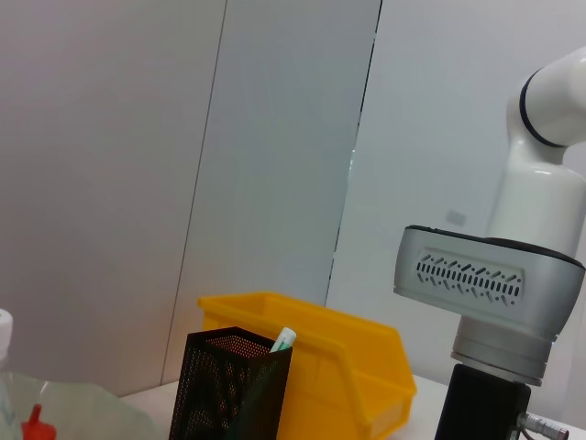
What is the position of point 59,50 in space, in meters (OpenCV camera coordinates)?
(-0.200, -0.145, 0.480)

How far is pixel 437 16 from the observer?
0.960m

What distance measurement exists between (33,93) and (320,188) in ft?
1.755

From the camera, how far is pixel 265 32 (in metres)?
0.729

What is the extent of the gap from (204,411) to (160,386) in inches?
7.94

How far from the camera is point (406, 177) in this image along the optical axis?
0.967 m

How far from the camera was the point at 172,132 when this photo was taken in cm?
61.1

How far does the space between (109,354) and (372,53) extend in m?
0.699

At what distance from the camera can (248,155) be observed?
0.737 m

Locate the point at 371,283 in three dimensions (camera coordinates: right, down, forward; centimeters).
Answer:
(13.9, 11.3, 98.8)

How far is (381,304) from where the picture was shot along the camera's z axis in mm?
979

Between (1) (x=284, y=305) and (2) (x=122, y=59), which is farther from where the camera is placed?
(1) (x=284, y=305)

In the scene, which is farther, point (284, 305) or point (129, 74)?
point (284, 305)

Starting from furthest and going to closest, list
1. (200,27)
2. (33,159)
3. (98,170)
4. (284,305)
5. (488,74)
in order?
(488,74)
(284,305)
(200,27)
(98,170)
(33,159)

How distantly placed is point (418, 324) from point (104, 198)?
0.598m

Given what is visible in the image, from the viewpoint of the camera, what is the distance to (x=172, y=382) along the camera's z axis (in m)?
0.678

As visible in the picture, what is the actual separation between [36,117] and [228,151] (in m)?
0.266

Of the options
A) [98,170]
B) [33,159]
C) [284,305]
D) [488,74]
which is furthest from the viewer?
[488,74]

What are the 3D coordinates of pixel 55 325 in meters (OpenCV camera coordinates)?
(-0.222, 0.099, 0.523)

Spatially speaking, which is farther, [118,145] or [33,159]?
[118,145]

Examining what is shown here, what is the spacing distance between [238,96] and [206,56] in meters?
0.076

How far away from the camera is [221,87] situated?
66.9 centimetres

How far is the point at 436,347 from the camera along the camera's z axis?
36.67 inches
